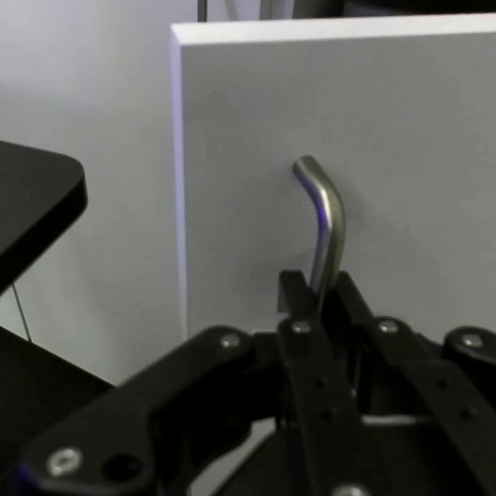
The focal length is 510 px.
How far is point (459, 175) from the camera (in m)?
0.153
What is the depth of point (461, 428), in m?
0.085
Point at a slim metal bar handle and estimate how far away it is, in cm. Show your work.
Position in the image: (310, 173)
Edge pixels: (314, 158), (332, 287)
Size in the image = √((332 − 314)² + (287 − 158)²) = 130 px
Real size ≈ 3.9 cm
Distance from the camera = focal length × real size ÷ size in the image = 510 × 3.9 ÷ 130 = 15.3 cm
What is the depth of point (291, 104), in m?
0.142
